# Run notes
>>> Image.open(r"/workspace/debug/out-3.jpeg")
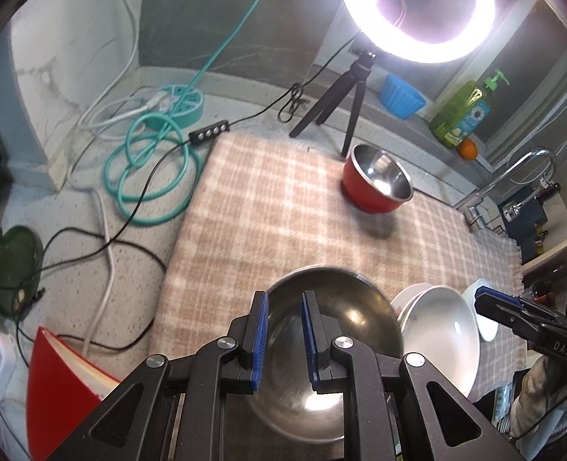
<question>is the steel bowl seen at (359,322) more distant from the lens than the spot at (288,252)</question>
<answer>No</answer>
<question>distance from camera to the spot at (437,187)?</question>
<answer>52.5 centimetres</answer>
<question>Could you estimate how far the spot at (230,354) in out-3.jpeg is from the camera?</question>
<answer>7.2 centimetres</answer>
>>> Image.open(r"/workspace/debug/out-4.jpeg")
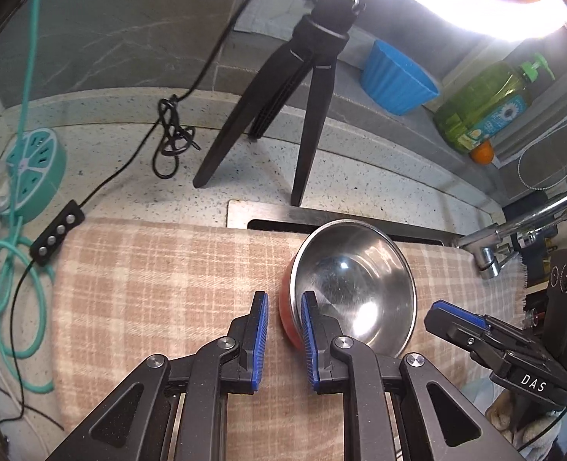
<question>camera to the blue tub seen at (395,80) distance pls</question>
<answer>21.6 centimetres</answer>
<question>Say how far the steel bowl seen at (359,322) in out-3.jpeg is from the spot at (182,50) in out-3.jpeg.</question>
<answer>53.2 centimetres</answer>
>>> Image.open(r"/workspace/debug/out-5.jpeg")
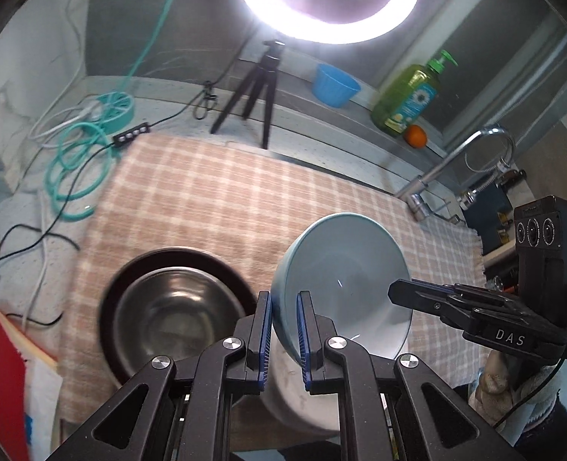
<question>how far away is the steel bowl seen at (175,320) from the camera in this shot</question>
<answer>20.0 centimetres</answer>
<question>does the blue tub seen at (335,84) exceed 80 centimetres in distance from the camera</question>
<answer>No</answer>
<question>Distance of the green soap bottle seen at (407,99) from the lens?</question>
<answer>42.4 centimetres</answer>
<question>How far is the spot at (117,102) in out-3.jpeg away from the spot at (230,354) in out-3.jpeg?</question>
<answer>42.0 centimetres</answer>
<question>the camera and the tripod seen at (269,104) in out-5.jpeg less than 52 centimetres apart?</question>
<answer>Yes</answer>
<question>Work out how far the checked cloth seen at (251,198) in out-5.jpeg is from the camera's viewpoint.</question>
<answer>32.9 centimetres</answer>
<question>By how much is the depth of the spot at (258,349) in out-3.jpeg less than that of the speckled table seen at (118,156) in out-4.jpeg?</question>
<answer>13.0 centimetres</answer>
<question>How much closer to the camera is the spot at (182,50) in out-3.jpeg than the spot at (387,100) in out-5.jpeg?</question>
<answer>15.0 centimetres</answer>
